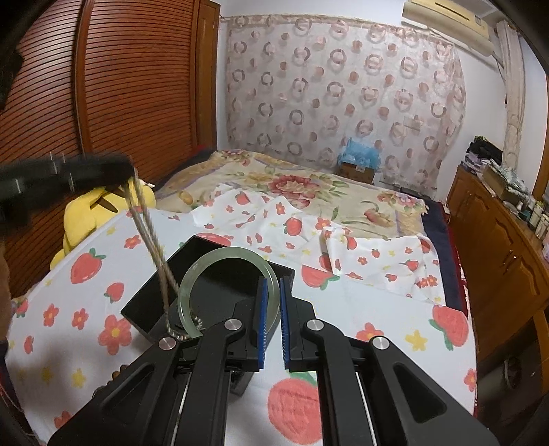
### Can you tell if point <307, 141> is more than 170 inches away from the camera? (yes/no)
No

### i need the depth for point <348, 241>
27.7 inches

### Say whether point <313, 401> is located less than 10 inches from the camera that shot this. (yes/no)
Yes

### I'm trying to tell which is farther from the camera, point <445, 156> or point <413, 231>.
Point <445, 156>

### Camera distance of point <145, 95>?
28.2 inches

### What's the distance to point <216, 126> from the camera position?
80.6 inches

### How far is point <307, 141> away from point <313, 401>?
79.4 inches

